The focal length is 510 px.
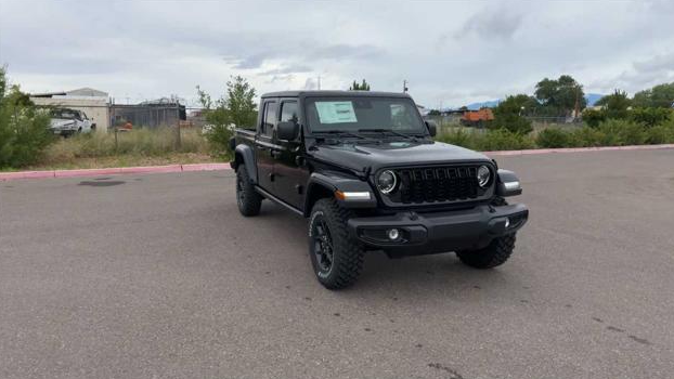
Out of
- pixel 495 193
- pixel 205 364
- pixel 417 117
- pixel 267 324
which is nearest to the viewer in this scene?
pixel 205 364

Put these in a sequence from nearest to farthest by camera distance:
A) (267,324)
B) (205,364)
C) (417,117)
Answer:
(205,364) → (267,324) → (417,117)

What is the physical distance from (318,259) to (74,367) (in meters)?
2.12

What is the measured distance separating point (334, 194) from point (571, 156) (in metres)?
16.5

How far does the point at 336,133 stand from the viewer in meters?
5.19

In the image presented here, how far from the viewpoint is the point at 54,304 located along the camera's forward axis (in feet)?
13.5

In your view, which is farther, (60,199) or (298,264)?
(60,199)

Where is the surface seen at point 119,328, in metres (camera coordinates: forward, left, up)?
(3.68, 1.57, -1.01)

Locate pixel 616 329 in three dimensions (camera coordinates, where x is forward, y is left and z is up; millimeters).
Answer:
(3739, -2064, -1038)

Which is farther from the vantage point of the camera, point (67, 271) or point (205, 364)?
point (67, 271)

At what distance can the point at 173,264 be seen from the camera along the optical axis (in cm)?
519

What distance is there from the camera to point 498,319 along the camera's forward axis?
153 inches

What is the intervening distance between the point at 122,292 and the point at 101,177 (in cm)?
851

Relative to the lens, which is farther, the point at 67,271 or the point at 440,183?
the point at 67,271

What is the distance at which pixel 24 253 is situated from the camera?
18.1 ft

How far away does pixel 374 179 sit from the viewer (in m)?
4.08

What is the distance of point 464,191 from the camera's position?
4.31 m

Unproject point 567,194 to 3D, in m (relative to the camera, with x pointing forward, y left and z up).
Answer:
(9.77, -4.45, -0.09)

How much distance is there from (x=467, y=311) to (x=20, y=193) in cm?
888

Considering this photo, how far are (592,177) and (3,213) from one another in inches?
483

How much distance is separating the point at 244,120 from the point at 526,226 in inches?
373

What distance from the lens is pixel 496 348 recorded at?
3421mm

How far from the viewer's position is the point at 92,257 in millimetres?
5423
